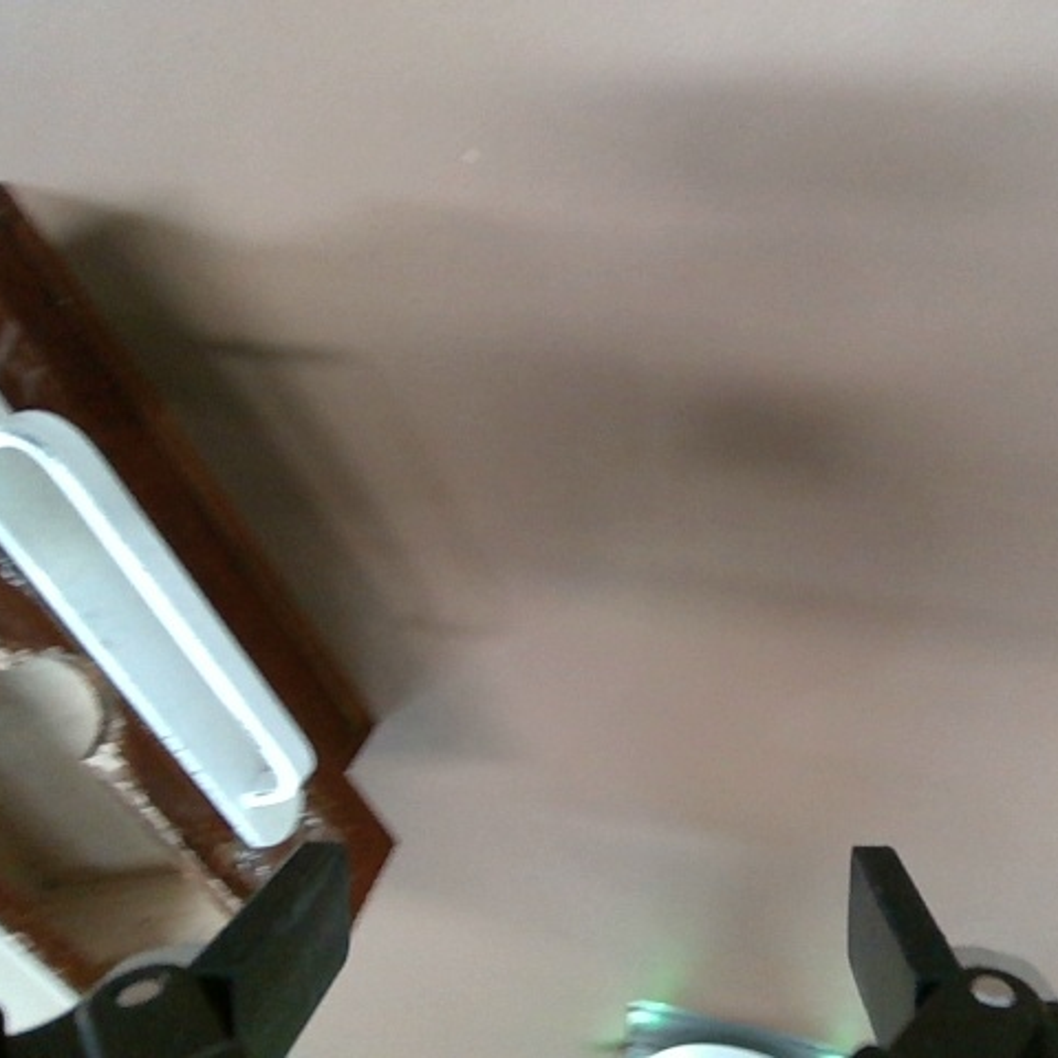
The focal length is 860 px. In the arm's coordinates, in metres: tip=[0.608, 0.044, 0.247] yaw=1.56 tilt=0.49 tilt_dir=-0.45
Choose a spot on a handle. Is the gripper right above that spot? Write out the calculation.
Handle: pixel (133, 629)
Spot straight below the gripper: (754, 327)
Gap right in the picture ~ -0.204 m
Gap up in the picture ~ -0.067 m
Picture right, in the arm's axes = (cos(yaw), sin(yaw)) = (cos(1.56), sin(1.56)) = (0.011, 1.000)
Picture up, in the arm's axes = (-sin(yaw), cos(yaw)) = (-1.000, 0.011)
Move = gap right * picture right + gap up * picture up = -0.204 * (0.011, 1.000) + (-0.067) * (-1.000, 0.011) = (0.065, -0.205) m
Goal = tip + move = (0.608, 0.044) + (0.065, -0.205) = (0.673, -0.161) m
Distance to move = sqrt(0.065**2 + (-0.205)**2) = 0.215 m
Lined up (within 0.02 m)? 0.215 >= 0.02, so no
